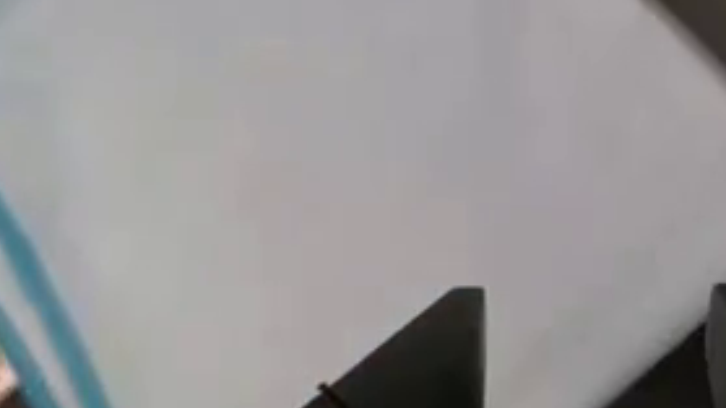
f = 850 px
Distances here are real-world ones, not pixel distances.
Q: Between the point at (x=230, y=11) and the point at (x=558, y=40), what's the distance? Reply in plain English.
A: About 0.088 meters apart.
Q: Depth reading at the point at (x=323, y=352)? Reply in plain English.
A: 0.205 meters from the camera.
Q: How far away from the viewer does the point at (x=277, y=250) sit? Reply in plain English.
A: I'd say 0.212 meters.
